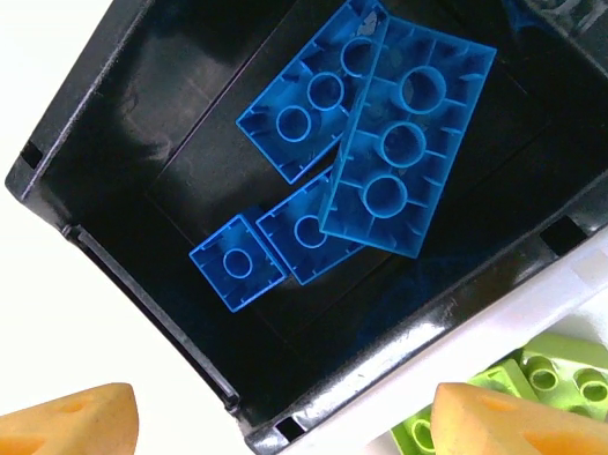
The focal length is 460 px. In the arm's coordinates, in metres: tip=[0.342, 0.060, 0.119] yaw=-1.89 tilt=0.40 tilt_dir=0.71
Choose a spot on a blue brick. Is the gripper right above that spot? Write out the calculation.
Blue brick: at (311, 252)
Going straight down, the gripper lands at: (368, 260)
Offset right in the picture ≈ -0.019 m
Offset up in the picture ≈ 0.007 m
Picture right, in the arm's axes = (cos(yaw), sin(yaw)) = (cos(-1.89), sin(-1.89)) = (-0.314, -0.949)
Picture up, in the arm's axes = (-sin(yaw), cos(yaw)) = (0.949, -0.314)
Move = offset right × picture right + offset up × picture up = -0.019 × (-0.314, -0.949) + 0.007 × (0.949, -0.314) = (0.013, 0.016) m
Goal = tip + move = (0.342, 0.060) + (0.013, 0.016) = (0.355, 0.076) m
Distance to move = √(0.013² + 0.016²) = 0.021 m
Lined up (within 0.02 m)? 0.021 ≥ 0.02, so no
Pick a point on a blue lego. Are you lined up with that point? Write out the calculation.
Blue lego: at (296, 121)
Going straight down, the gripper lands at: (368, 260)
Offset right in the picture ≈ -0.026 m
Offset up in the picture ≈ 0.056 m
Picture right, in the arm's axes = (cos(yaw), sin(yaw)) = (cos(-1.89), sin(-1.89)) = (-0.314, -0.949)
Picture up, in the arm's axes = (-sin(yaw), cos(yaw)) = (0.949, -0.314)
Move = offset right × picture right + offset up × picture up = -0.026 × (-0.314, -0.949) + 0.056 × (0.949, -0.314) = (0.061, 0.007) m
Goal = tip + move = (0.342, 0.060) + (0.061, 0.007) = (0.403, 0.067) m
Distance to move = √(0.061² + 0.007²) = 0.061 m
Lined up (within 0.02 m)? 0.061 ≥ 0.02, so no
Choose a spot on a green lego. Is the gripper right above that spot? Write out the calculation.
Green lego: at (573, 373)
Going straight down, the gripper lands at: (368, 260)
Offset right in the picture ≈ 0.075 m
Offset up in the picture ≈ -0.030 m
Picture right, in the arm's axes = (cos(yaw), sin(yaw)) = (cos(-1.89), sin(-1.89)) = (-0.314, -0.949)
Picture up, in the arm's axes = (-sin(yaw), cos(yaw)) = (0.949, -0.314)
Move = offset right × picture right + offset up × picture up = 0.075 × (-0.314, -0.949) + (-0.030) × (0.949, -0.314) = (-0.052, -0.062) m
Goal = tip + move = (0.342, 0.060) + (-0.052, -0.062) = (0.290, -0.002) m
Distance to move = √((-0.052)² + (-0.062)²) = 0.081 m
Lined up (within 0.02 m)? 0.081 ≥ 0.02, so no
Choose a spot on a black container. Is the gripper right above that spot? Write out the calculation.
Black container: at (136, 164)
Going straight down, the gripper lands at: (368, 260)
Offset right in the picture ≈ -0.092 m
Offset up in the picture ≈ 0.039 m
Picture right, in the arm's axes = (cos(yaw), sin(yaw)) = (cos(-1.89), sin(-1.89)) = (-0.314, -0.949)
Picture up, in the arm's axes = (-sin(yaw), cos(yaw)) = (0.949, -0.314)
Move = offset right × picture right + offset up × picture up = -0.092 × (-0.314, -0.949) + 0.039 × (0.949, -0.314) = (0.066, 0.075) m
Goal = tip + move = (0.342, 0.060) + (0.066, 0.075) = (0.408, 0.135) m
Distance to move = √(0.066² + 0.075²) = 0.100 m
Lined up (within 0.02 m)? 0.100 ≥ 0.02, so no
